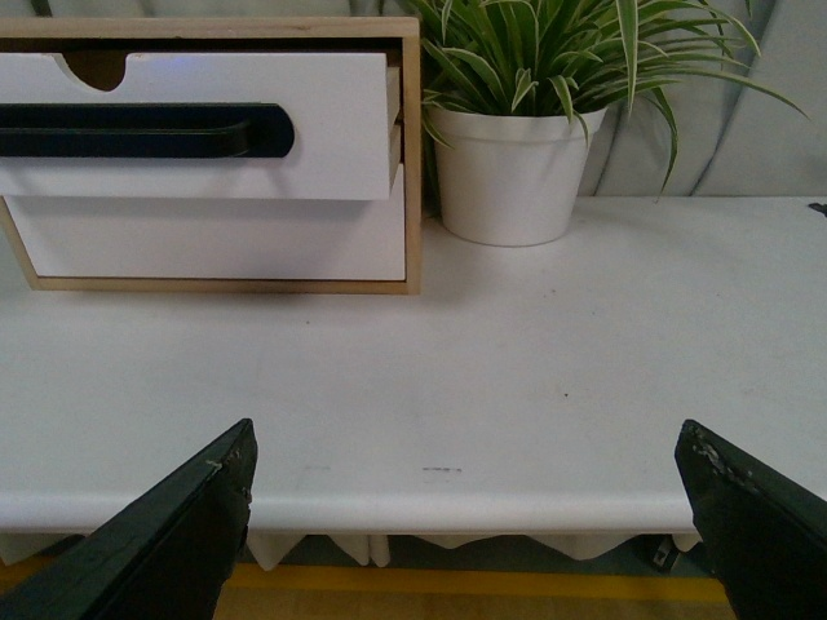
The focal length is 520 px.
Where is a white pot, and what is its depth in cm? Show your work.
Position in the image: (509, 171)
Opposite edges: (439, 176), (578, 183)
Size in the image = sqrt((578 - 439)**2 + (183 - 176)**2) = 139 px
True size ~ 14.1 cm
Distance = focal length * true size / size in the image = 520 * 14.1 / 139 = 52.7 cm
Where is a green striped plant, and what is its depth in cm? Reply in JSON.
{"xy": [507, 57], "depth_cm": 46.0}
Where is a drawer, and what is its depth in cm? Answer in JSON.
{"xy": [340, 97], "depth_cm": 27.8}
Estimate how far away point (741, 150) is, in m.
0.618
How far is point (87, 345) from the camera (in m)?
0.390
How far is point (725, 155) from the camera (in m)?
0.623
